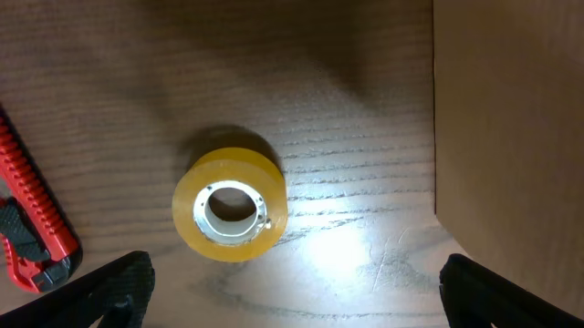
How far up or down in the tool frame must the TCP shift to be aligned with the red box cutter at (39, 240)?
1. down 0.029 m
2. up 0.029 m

1

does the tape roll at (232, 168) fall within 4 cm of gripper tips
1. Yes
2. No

2

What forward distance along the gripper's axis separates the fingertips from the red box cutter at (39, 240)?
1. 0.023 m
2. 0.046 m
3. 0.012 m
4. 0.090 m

2

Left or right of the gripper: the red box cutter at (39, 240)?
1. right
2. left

2

